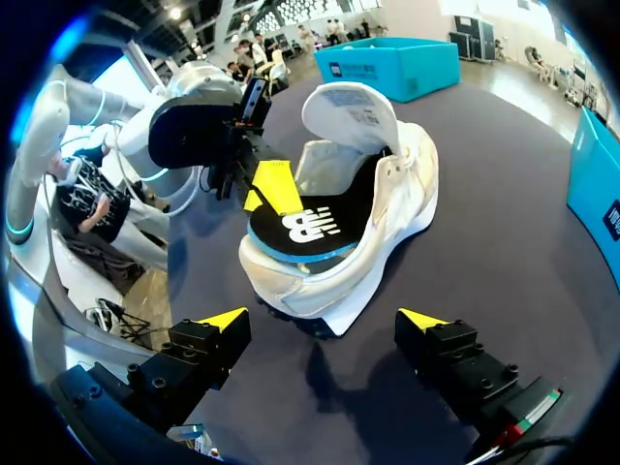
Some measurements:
**Question:** Tell me the distance between the camera and the point at <479, 293>. Answer in mm.
**Answer:** I'd estimate 159 mm.

**Question:** Tell me the distance between the camera and the point at <227, 277>. Answer in mm.
**Answer:** I'd estimate 270 mm.

**Question:** Tell me the distance between the camera and the point at <223, 311>. Answer in mm.
**Answer:** I'd estimate 242 mm.

**Question:** Tell me the distance between the camera and the point at <436, 236>. Answer in mm.
**Answer:** I'd estimate 207 mm.

